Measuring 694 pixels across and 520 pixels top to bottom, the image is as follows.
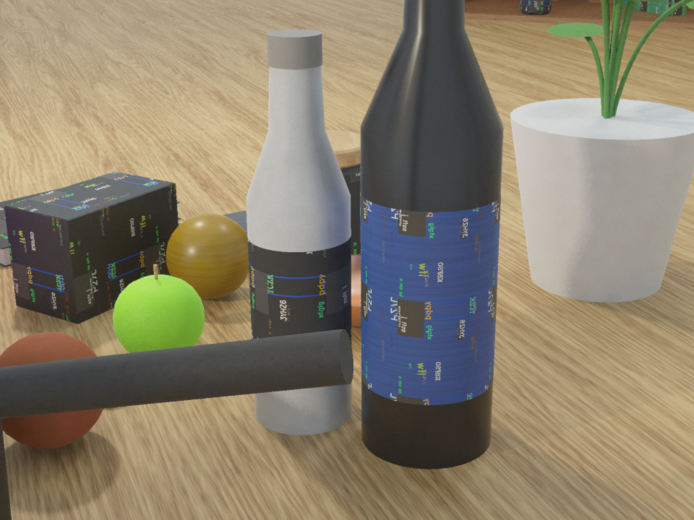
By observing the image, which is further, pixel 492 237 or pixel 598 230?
pixel 598 230

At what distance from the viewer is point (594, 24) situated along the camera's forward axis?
34.86 inches

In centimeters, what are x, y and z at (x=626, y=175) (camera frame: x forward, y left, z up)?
(77.7, -20.1, 6.1)

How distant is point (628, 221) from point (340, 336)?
1.434 ft

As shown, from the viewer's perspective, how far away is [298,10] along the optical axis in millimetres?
2579

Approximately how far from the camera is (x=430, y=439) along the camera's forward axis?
23.40 inches

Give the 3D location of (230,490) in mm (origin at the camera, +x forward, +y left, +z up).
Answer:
(582, 63, -125)

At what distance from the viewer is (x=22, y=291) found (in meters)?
0.821

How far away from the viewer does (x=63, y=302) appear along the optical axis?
31.43 inches

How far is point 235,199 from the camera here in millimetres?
1097

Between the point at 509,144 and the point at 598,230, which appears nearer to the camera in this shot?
the point at 598,230

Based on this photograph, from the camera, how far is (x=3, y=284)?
0.875m

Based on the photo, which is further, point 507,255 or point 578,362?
point 507,255

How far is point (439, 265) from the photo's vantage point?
0.560 metres

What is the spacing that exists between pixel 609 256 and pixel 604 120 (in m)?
0.103

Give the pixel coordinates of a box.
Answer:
(89, 243)

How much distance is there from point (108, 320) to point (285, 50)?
1.025 ft

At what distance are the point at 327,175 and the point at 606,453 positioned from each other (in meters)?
0.224

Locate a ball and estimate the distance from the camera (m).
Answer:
(209, 255), 0.804 m
